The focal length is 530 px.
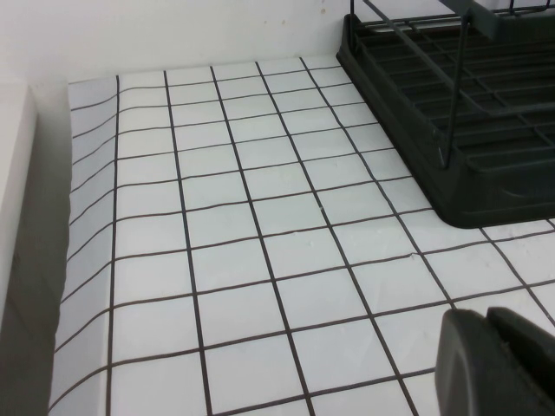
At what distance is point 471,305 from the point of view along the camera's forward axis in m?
0.304

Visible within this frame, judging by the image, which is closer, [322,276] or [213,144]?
[322,276]

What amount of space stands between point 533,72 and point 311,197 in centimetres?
27.3

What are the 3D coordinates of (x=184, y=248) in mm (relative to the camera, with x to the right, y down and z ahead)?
(-62, 23, 341)

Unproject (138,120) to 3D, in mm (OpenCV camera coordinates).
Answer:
(-125, -82, 468)

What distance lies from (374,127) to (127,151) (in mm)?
207

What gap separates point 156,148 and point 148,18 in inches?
6.17

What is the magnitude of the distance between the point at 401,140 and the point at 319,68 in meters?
0.169

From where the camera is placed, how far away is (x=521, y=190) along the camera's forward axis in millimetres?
341

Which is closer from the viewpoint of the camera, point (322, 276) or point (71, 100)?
point (322, 276)

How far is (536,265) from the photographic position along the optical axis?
12.88 inches

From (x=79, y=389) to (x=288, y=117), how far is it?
28.9 cm

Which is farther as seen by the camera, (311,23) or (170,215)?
(311,23)

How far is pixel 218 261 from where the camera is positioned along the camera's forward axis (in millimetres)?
332

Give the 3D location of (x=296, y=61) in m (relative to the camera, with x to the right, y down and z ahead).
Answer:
(0.017, -0.160, 0.558)

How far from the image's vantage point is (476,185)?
332mm

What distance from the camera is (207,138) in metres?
0.445

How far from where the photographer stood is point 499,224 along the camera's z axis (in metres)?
0.354

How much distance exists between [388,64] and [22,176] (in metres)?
0.332

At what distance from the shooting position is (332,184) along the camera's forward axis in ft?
1.286

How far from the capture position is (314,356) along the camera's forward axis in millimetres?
277
